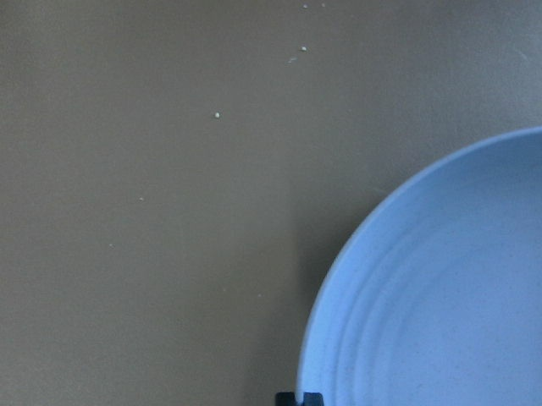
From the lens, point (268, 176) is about 0.176 meters away.
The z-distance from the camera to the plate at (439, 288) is 0.176 meters.
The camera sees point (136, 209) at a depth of 0.173 meters.
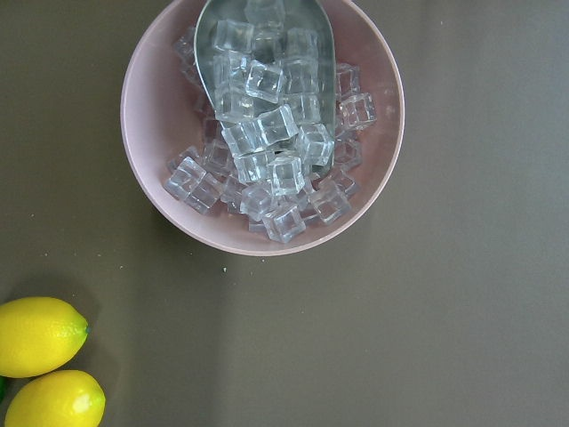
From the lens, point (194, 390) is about 0.394 meters away.
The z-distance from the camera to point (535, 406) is 0.388 meters.
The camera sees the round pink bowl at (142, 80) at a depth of 0.301 meters.
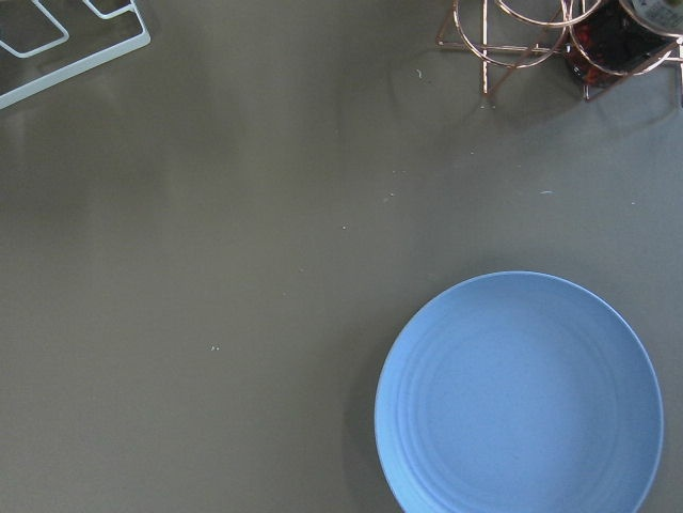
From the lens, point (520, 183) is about 0.409 meters away.
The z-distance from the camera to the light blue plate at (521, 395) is 0.396 meters.
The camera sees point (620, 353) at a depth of 0.391 meters.
